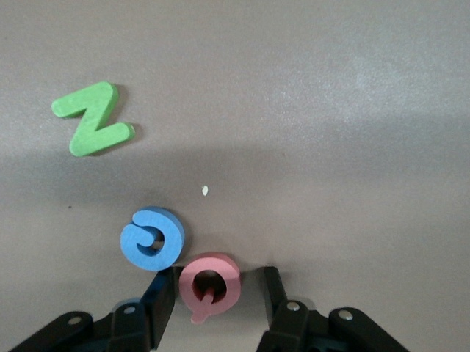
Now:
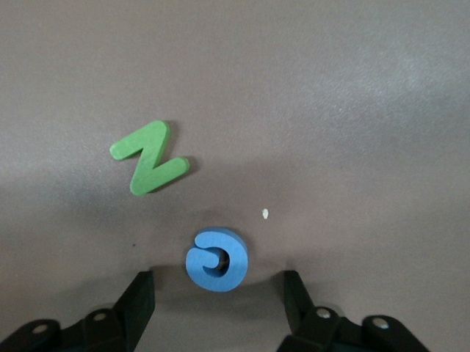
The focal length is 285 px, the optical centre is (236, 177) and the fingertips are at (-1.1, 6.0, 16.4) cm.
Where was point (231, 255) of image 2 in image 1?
[166, 237]
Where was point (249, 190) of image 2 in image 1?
[191, 165]
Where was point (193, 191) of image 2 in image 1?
[136, 159]
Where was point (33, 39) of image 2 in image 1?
out of view
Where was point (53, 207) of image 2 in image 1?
out of view
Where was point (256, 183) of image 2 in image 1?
[199, 159]
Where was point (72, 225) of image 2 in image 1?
[5, 180]
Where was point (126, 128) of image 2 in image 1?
[73, 86]
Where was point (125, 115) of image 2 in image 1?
[73, 72]
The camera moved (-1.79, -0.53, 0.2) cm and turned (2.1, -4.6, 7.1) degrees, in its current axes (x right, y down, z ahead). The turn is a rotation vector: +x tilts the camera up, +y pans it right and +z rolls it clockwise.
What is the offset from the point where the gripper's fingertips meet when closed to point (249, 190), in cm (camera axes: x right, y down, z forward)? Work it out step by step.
Match in image 1: (191, 165)
Lens distortion: small
Without the rotation = (191, 165) rotated by (-2.1, 4.6, -7.1) degrees = (214, 180)
Shift in x = 214 - 249 = -35 px
Pixels from centre = 214 - 236 = -22 px
Depth = (focal length × move right - pixels from centre × move ahead) / shift = (285 × (-1.79) - (-22) × 0.2) / (-35) = (-510.15 - (-4.4)) / (-35) = -505.75 / (-35) = 14.4 cm
Right of the camera = (x - centre x) × depth / focal length = (249 - 236) × 14.4 / 285 = 0.7 cm
Down from the camera = (y - centre y) × depth / focal length = (190 - 177) × 14.4 / 285 = 0.7 cm
Offset = (right, down, depth) - fingertips = (0.7, 0.7, 14.4) - (-1.1, 6.0, 16.4) = (1.8, -5.3, -2.0) cm
Between the fingers? no
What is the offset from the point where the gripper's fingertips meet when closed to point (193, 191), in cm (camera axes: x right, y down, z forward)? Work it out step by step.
Match in image 1: (136, 159)
Lens distortion: small
Without the rotation = (136, 159) rotated by (-2.1, 4.6, -7.1) degrees = (160, 181)
Shift in x = 160 - 193 = -33 px
Pixels from centre = 160 - 236 = -76 px
Depth = (focal length × move right - pixels from centre × move ahead) / shift = (285 × (-1.79) - (-76) × 0.2) / (-33) = (-510.15 - (-15.2)) / (-33) = -494.95 / (-33) = 15.0 cm
Right of the camera = (x - centre x) × depth / focal length = (193 - 236) × 15.0 / 285 = -2.3 cm
Down from the camera = (y - centre y) × depth / focal length = (191 - 177) × 15.0 / 285 = 0.7 cm
Offset = (right, down, depth) - fingertips = (-2.3, 0.7, 15.0) - (-1.1, 6.0, 16.4) = (-1.2, -5.3, -1.4) cm
Between the fingers? no
